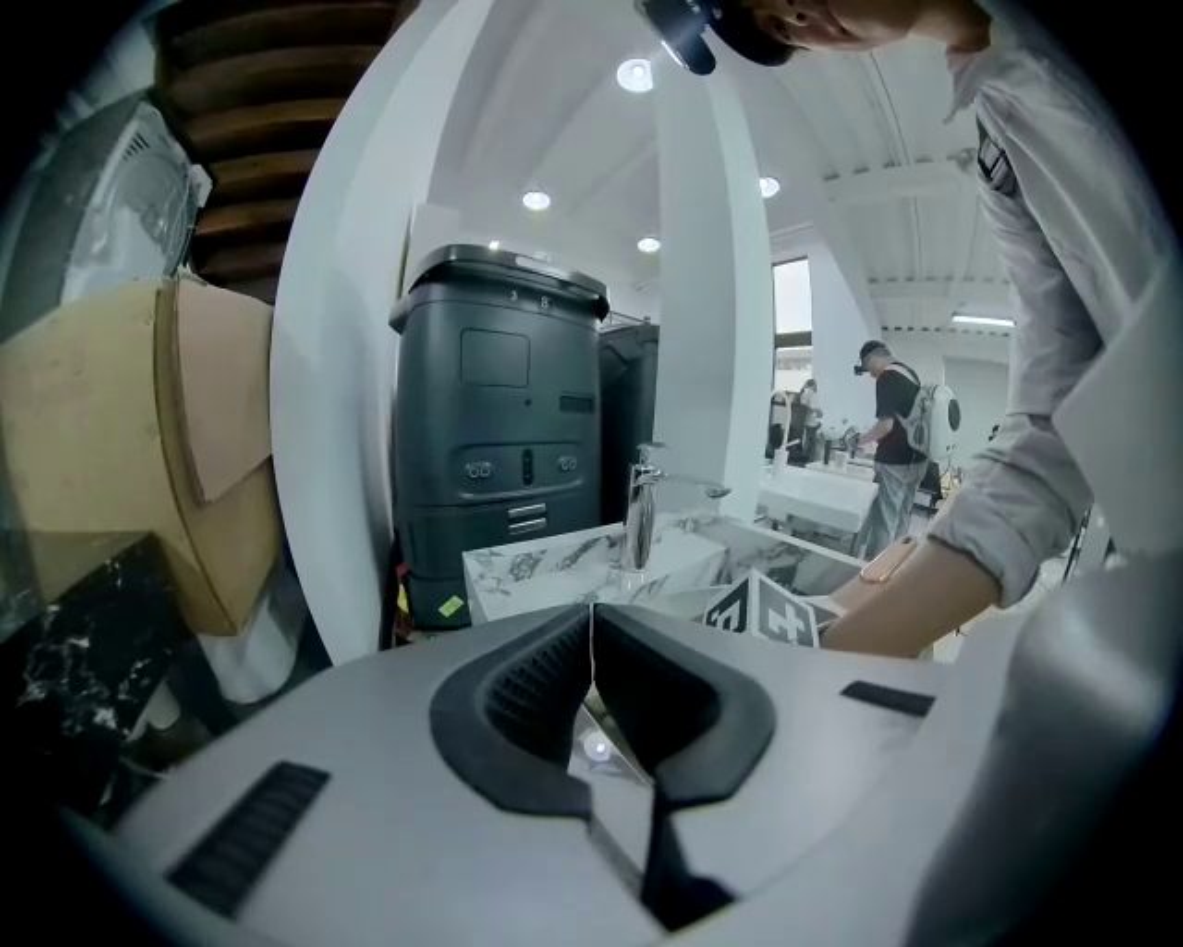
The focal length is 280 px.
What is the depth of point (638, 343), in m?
0.996
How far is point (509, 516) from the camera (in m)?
0.668
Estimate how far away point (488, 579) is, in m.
0.272
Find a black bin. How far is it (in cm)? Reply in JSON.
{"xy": [501, 428], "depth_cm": 62.6}
